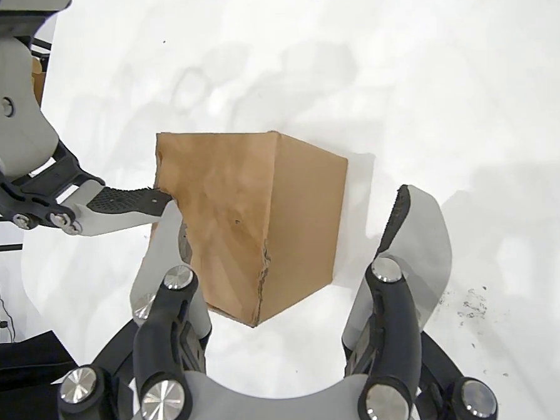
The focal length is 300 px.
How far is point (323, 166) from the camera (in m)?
0.16
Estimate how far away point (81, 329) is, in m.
0.36
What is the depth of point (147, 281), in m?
0.09
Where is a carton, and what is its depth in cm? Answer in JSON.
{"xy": [254, 216], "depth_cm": 12.0}
